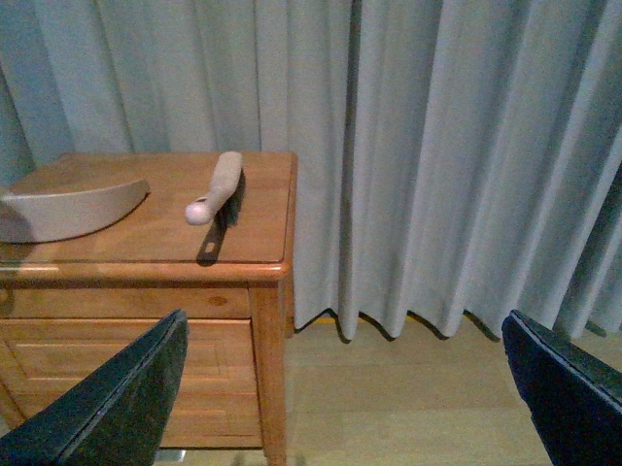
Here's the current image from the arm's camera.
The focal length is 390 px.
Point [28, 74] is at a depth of 72.8 centimetres.
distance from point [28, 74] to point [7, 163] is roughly 17.8 centimetres
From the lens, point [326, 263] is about 101.5 centimetres away.
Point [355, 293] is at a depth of 95.8 centimetres.
